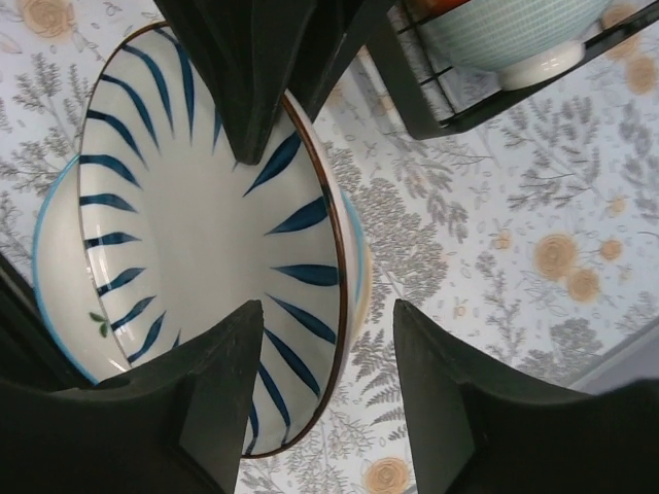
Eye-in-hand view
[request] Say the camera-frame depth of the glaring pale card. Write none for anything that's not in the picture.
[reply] none
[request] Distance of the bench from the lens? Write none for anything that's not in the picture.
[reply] none
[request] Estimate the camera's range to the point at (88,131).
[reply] 23cm
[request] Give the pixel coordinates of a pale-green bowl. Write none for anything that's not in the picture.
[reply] (515,31)
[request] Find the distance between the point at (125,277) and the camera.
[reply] 25cm
